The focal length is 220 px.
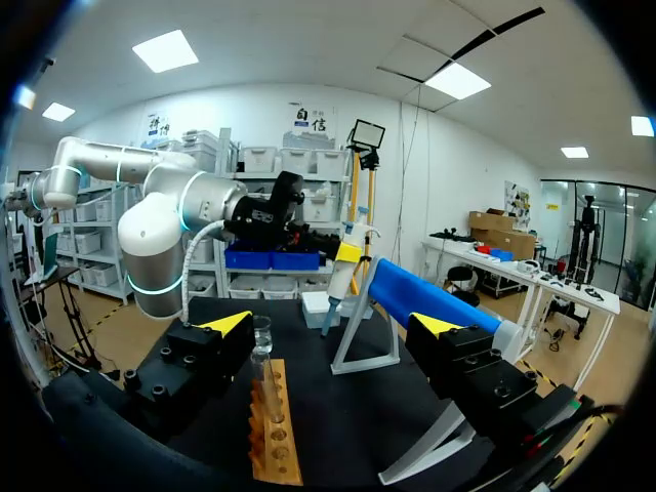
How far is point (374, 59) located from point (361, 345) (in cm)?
235.5

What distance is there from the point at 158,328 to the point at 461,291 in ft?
9.711

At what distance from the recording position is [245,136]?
211.6cm

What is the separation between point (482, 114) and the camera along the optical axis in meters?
2.188

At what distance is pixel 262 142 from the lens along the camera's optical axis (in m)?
2.172

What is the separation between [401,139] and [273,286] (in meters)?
2.333

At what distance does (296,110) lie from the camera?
7.158 ft

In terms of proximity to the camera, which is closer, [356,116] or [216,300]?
[216,300]

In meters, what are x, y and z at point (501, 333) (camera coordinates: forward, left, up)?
(0.127, -0.142, -0.079)

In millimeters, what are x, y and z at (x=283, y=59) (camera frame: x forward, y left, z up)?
(1609, 506, 1844)

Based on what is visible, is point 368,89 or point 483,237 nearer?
point 368,89

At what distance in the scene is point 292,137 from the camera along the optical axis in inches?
87.29

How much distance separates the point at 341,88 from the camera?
7.343 feet

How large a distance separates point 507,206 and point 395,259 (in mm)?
2775

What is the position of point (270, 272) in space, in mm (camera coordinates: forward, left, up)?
(1836, 550, -286)

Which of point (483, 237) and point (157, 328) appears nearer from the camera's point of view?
point (157, 328)

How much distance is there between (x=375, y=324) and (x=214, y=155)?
2109 millimetres

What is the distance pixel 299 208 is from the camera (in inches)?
74.48

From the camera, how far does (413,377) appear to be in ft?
1.268

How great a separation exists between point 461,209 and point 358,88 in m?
2.288

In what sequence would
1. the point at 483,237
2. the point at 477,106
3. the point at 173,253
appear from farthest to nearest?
the point at 483,237
the point at 477,106
the point at 173,253

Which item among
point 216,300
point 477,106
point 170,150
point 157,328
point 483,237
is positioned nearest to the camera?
point 216,300

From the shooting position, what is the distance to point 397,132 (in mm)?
2472
